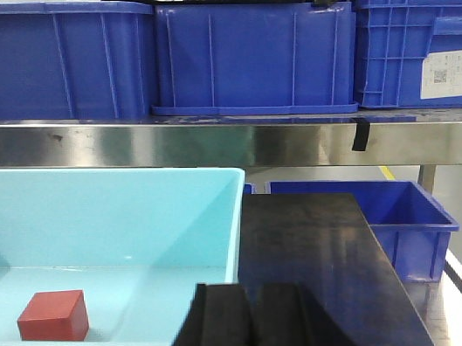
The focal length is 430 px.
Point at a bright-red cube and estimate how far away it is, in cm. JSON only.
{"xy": [53, 314], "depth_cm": 30.4}
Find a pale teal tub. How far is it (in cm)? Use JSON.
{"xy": [145, 218], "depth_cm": 41.7}
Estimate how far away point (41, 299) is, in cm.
32.2
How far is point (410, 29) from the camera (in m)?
0.714
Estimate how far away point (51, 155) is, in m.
0.603
